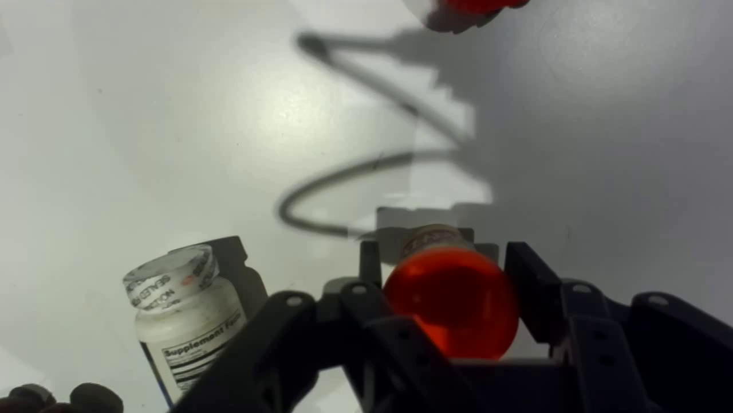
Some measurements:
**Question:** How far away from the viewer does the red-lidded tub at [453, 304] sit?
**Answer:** 152 millimeters from the camera.

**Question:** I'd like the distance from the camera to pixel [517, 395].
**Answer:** It's 86 millimeters away.

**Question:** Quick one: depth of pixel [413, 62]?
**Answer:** That's 183 millimeters.

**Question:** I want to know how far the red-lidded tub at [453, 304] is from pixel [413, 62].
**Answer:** Looks like 104 millimeters.

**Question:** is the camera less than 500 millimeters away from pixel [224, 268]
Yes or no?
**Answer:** yes

